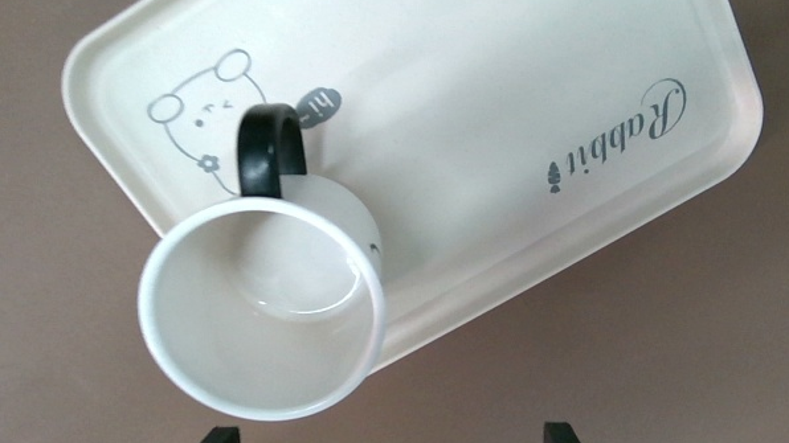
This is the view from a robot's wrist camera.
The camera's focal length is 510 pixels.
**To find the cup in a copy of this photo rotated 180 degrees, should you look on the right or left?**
Right

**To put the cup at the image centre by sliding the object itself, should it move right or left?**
Right

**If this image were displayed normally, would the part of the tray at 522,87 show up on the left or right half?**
Right

